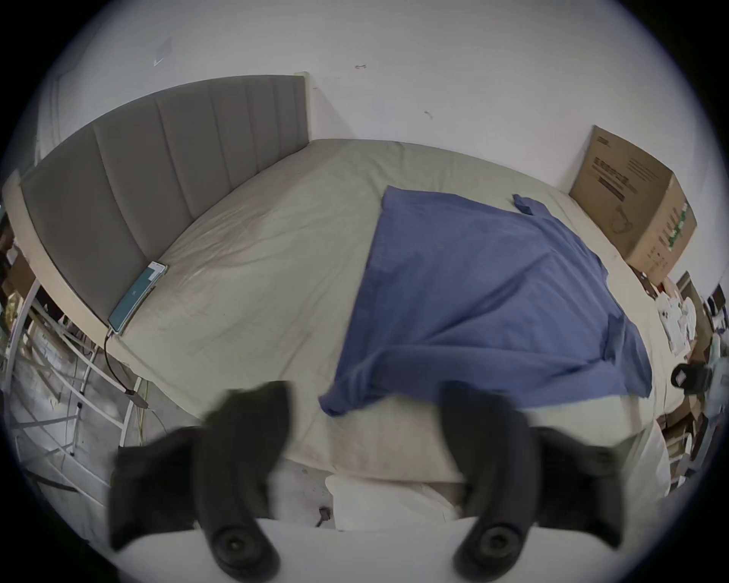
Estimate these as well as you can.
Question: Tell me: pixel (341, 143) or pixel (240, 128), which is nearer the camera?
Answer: pixel (240, 128)

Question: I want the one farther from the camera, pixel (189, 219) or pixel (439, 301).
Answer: pixel (189, 219)

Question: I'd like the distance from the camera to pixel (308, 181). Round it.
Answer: 51 cm

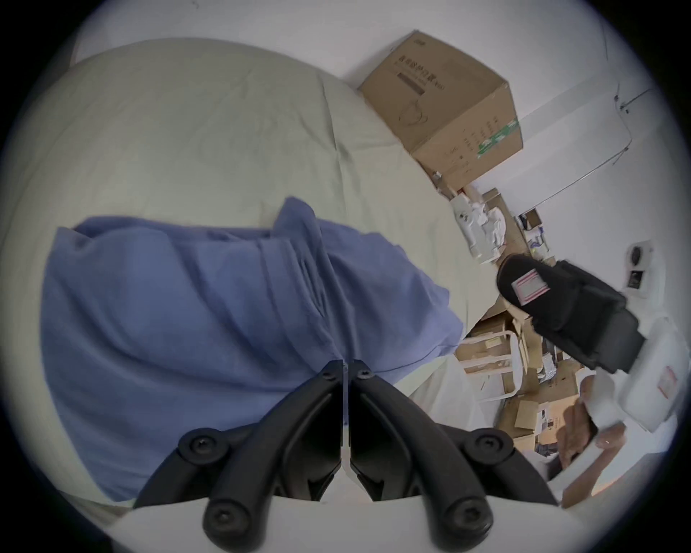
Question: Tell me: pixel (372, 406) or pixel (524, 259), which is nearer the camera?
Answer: pixel (372, 406)

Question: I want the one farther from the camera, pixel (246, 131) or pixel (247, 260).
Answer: pixel (246, 131)

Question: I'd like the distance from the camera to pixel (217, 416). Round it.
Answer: 10 cm

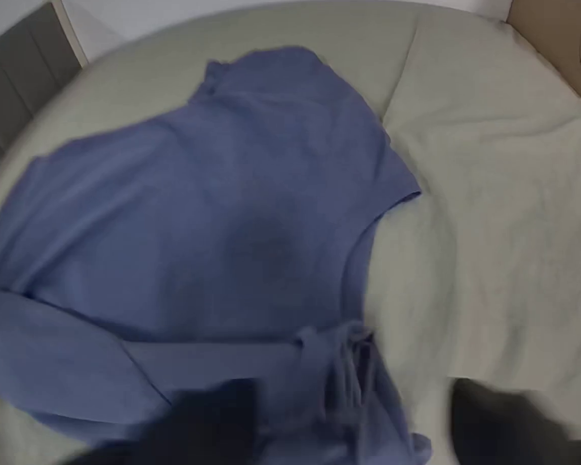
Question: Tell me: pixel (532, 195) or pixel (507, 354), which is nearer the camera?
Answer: pixel (507, 354)

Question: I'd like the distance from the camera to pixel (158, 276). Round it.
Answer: 21 cm

